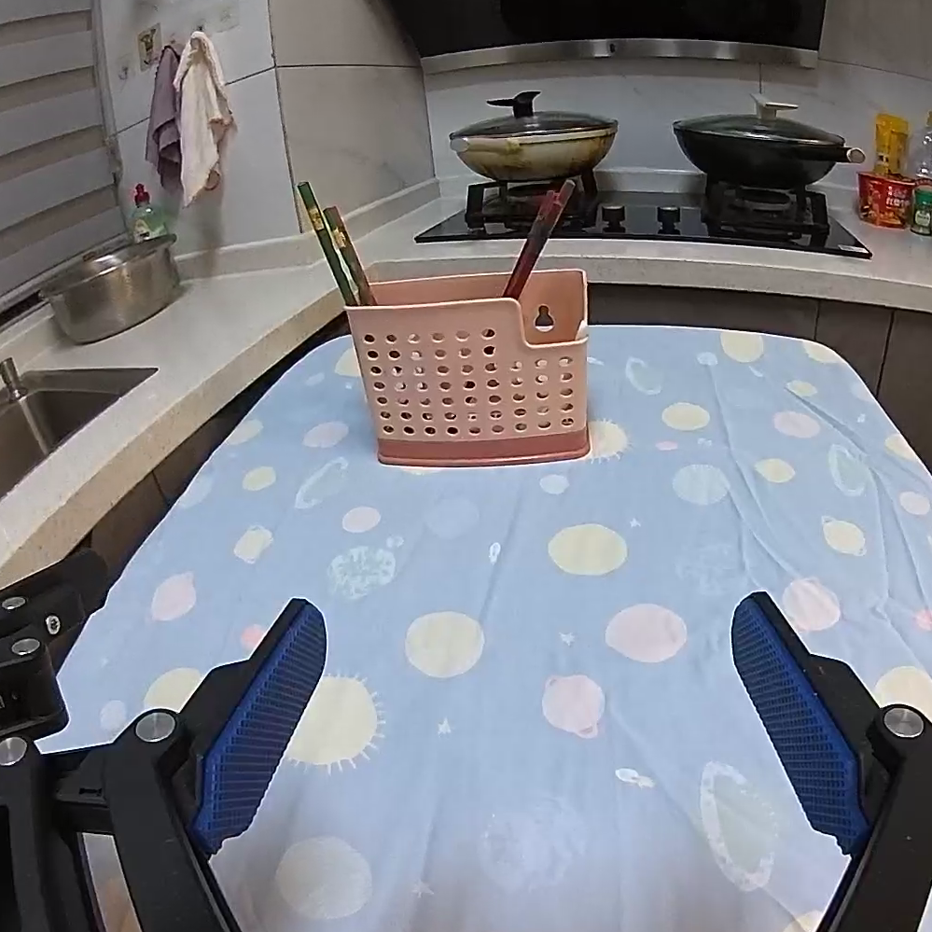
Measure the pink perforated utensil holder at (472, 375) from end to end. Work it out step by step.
Real size ≈ 17.9 cm
Edge pixels: (361, 377), (586, 363)
Size in pixels = √((586 - 361)² + (377 - 363)²) = 225 px
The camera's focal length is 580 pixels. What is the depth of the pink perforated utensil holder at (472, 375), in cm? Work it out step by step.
Distance = focal length · real size / size in pixels = 580 · 17.9 / 225 = 46.1 cm
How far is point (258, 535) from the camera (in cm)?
41.7
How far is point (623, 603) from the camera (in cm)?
35.0
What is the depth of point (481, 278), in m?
0.457
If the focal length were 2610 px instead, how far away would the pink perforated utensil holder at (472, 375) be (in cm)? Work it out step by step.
Distance = focal length · real size / size in pixels = 2610 · 17.9 / 225 = 207.6 cm
